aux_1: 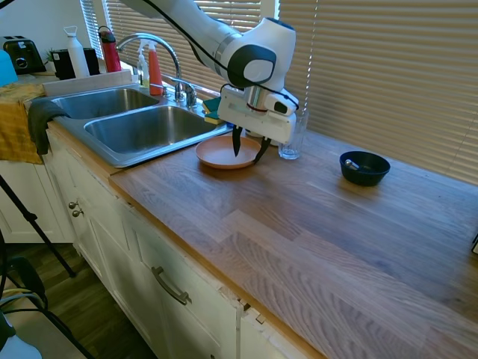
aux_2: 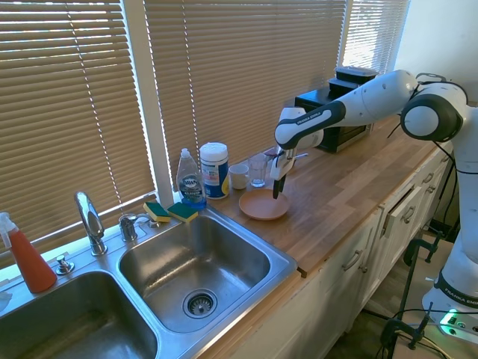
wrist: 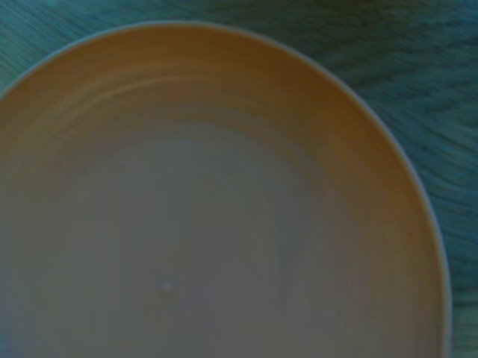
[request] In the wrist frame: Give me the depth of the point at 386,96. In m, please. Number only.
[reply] 0.169
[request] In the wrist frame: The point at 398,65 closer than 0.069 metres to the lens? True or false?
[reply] false
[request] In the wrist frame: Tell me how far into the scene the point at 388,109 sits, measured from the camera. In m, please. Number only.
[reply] 0.169
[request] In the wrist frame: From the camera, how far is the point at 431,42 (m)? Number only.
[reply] 0.168
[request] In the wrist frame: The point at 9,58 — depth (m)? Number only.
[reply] 0.202
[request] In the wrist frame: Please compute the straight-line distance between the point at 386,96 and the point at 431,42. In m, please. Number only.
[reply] 0.025
